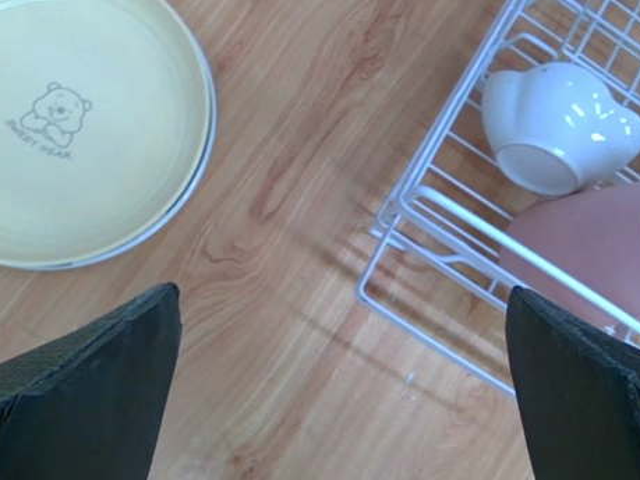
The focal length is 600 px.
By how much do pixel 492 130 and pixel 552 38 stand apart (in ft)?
0.534

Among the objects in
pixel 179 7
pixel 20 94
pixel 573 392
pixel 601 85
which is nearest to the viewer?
pixel 573 392

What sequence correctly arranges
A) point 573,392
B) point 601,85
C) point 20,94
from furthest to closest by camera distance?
point 20,94, point 601,85, point 573,392

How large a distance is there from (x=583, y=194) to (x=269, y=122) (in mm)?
212

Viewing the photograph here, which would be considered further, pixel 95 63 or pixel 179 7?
pixel 179 7

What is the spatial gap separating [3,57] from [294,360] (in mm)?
269

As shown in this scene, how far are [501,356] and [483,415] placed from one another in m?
0.042

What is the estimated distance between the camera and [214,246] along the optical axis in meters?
0.405

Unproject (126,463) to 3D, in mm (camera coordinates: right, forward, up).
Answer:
(-36, 114, -42)

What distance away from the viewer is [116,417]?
0.359 feet

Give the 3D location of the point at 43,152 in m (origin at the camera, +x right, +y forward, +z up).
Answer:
(-0.174, 0.385, 0.055)

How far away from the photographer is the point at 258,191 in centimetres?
41.4

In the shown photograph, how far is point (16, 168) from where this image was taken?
382mm

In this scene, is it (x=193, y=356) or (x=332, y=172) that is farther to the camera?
(x=332, y=172)

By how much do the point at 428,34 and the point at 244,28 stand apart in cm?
13.7

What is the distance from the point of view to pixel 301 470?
1.288ft

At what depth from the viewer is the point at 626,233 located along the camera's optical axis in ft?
0.886

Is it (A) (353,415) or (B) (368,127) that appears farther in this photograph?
(B) (368,127)

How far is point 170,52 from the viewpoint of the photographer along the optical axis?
1.313 feet

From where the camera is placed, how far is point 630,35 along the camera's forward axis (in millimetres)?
461

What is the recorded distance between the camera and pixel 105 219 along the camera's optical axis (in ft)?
1.259

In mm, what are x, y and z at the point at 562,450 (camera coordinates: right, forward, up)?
(44, 108, -38)

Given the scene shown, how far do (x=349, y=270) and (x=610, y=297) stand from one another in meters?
0.175
